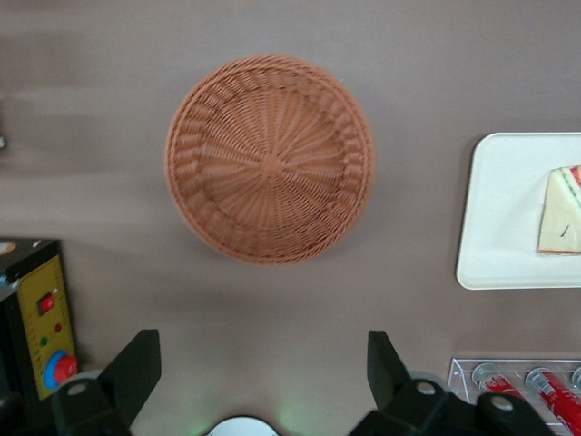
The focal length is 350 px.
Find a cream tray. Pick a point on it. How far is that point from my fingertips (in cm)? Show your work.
Where the fingertips would meet: at (266, 335), depth ≈ 16.3 cm
Cream tray: at (505, 209), depth ≈ 57.5 cm
Forward = object depth - fingertip depth = 57.5 - 16.3 = 41.2 cm
Right of the fingertips ≈ 36.1 cm
Down from the fingertips ≈ -7.4 cm
Total distance = √(forward² + right² + down²) = √(41.2² + 36.1² + (-7.4)²) = 55.3 cm
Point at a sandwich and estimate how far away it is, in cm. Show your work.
Pixel: (563, 213)
Edge pixels: (559, 168), (559, 253)
Size in the image = 253 - 168 = 85 px
Physical size ≈ 13.5 cm
Distance from the camera = focal length · physical size / size in the image = 350 · 13.5 / 85 = 55.6 cm
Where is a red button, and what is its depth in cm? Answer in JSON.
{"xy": [47, 302], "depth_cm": 54.4}
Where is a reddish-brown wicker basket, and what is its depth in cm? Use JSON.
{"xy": [271, 158], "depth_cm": 52.1}
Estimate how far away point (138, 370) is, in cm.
12.7
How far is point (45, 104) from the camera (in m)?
0.512
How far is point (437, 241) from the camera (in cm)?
59.0
